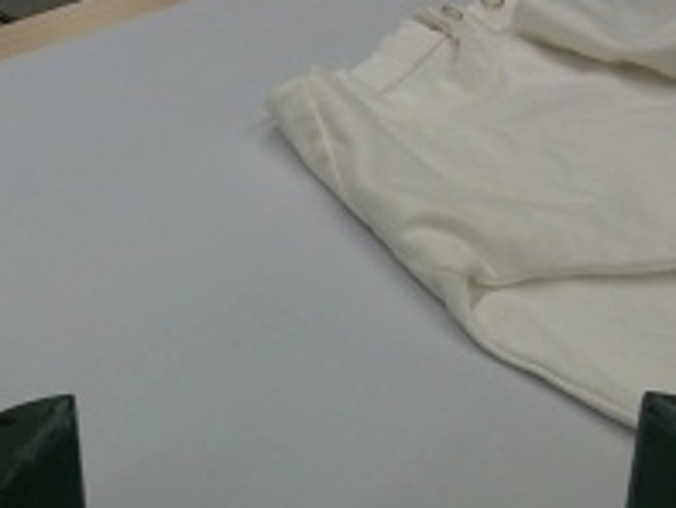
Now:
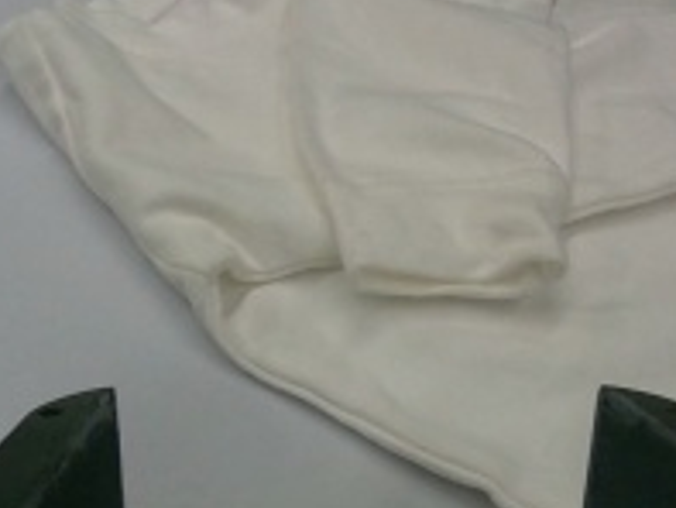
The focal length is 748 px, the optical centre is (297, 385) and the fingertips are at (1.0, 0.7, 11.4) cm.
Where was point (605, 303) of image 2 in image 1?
out of view
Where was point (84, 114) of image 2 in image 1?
[351, 154]
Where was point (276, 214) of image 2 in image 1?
[513, 234]
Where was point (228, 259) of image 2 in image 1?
[474, 266]
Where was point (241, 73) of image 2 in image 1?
[465, 134]
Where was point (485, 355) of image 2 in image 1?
out of view
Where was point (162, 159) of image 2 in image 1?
[418, 189]
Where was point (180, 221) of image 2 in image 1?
[434, 236]
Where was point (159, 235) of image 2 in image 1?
[417, 245]
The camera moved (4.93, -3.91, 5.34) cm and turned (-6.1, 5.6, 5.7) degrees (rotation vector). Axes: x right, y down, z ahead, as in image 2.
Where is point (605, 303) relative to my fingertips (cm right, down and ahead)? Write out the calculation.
Same point in image 1: out of view, so can't triangulate
Depth ≈ 20.3 cm
Right of the camera = (x − centre x) × depth ÷ focal length = (605 − 297) × 20.3 ÷ 748 = 8.4 cm
Down from the camera = (y − centre y) × depth ÷ focal length = (303 − 385) × 20.3 ÷ 748 = -2.2 cm
From the fingertips = (right, down, depth) − fingertips = (8.4, -2.2, 20.3) − (1.0, 0.7, 11.4) = (7.4, -2.9, 8.9) cm
Between the fingers? no
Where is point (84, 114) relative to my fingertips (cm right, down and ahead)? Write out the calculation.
Same point in image 1: (351, 154)
Lens distortion: small
Without the rotation = (351, 154) rotated by (6.1, -5.6, -5.7) degrees = (250, 63)
Disparity in x = 250 − 84 = 166 px
Pixels from centre = 250 − 297 = -47 px
Depth = (focal length × move right − pixels from centre × move ahead) ÷ disparity = (748 × 4.93 − (-47) × 5.34) ÷ 166 = (3687.64 − (-250.98)) ÷ 166 = 3938.62 ÷ 166 = 23.7 cm
Right of the camera = (x − centre x) × depth ÷ focal length = (84 − 297) × 23.7 ÷ 748 = -6.7 cm
Down from the camera = (y − centre y) × depth ÷ focal length = (114 − 385) × 23.7 ÷ 748 = -8.6 cm
From the fingertips = (right, down, depth) − fingertips = (-6.7, -8.6, 23.7) − (1.0, 0.7, 11.4) = (-7.7, -9.3, 12.3) cm
Between the fingers? no
